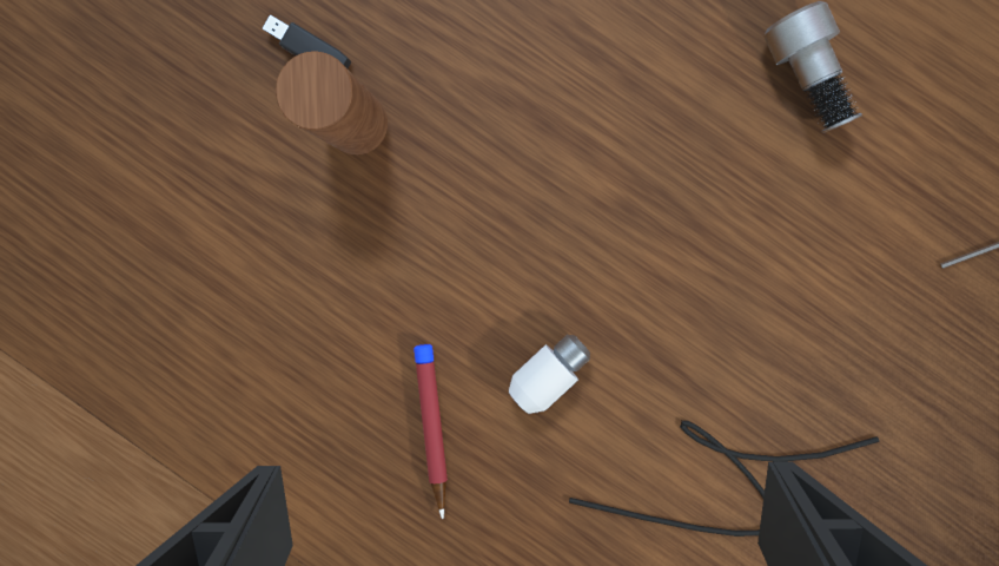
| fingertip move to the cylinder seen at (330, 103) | Left: 8.0 cm; up: 3.5 cm; forward: 21.8 cm |
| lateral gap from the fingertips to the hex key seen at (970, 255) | Right: 22.8 cm |
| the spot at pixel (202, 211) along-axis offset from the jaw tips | 27.7 cm |
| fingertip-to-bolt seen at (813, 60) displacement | Right: 14.0 cm; up: 4.9 cm; forward: 26.8 cm |
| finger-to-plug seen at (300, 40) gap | 32.0 cm |
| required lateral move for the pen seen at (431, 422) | Left |
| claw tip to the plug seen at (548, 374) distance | 24.1 cm |
